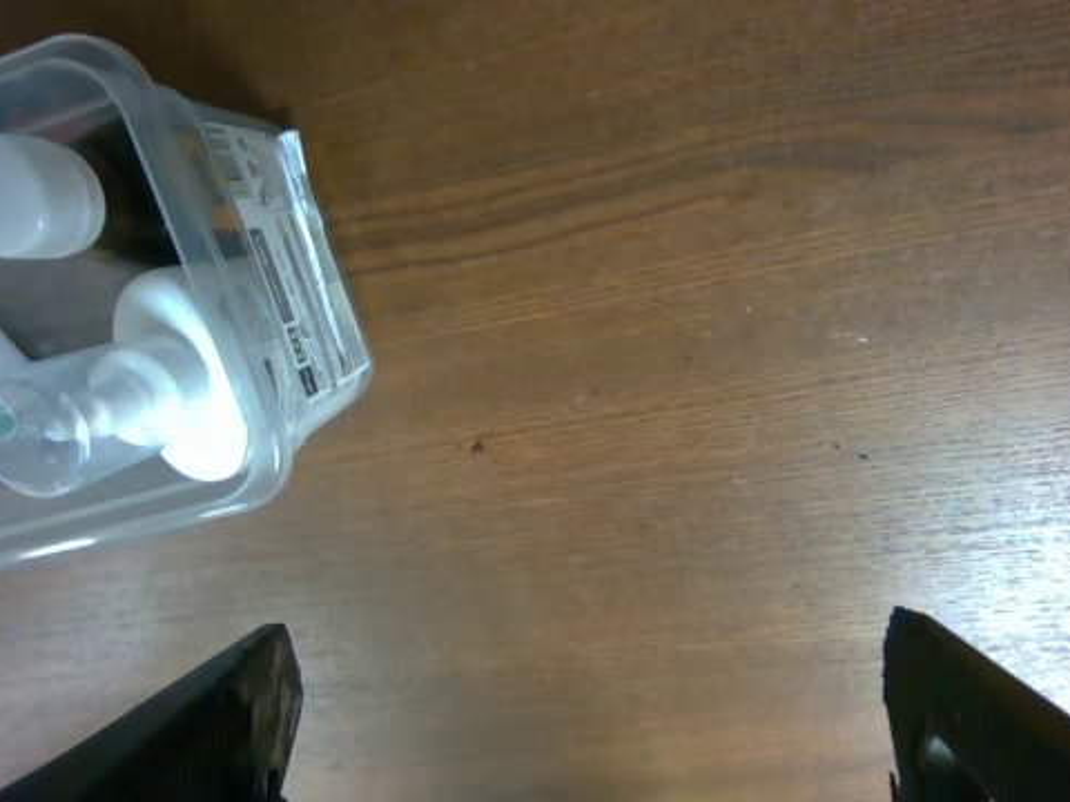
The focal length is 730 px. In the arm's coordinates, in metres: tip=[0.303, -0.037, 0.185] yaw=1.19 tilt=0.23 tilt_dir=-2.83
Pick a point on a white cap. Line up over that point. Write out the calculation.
White cap: pixel (21, 190)
Spot straight below the gripper: (638, 363)
Gap right in the image ≈ -0.146 m
Gap up in the image ≈ 0.063 m
Image right, in the arm's axes = (cos(yaw), sin(yaw)) = (cos(1.19), sin(1.19)) = (0.372, 0.928)
Image up, in the arm's axes = (-sin(yaw), cos(yaw)) = (-0.928, 0.372)
Move = gap right * image right + gap up * image up = -0.146 * (0.372, 0.928) + 0.063 * (-0.928, 0.372) = (-0.113, -0.112) m
Goal = tip + move = (0.303, -0.037) + (-0.113, -0.112) = (0.190, -0.149) m
Distance to move = sqrt((-0.113)^2 + (-0.112)^2) = 0.159 m
Lined up already (within 0.02 m)? 0.159 >= 0.02, so no
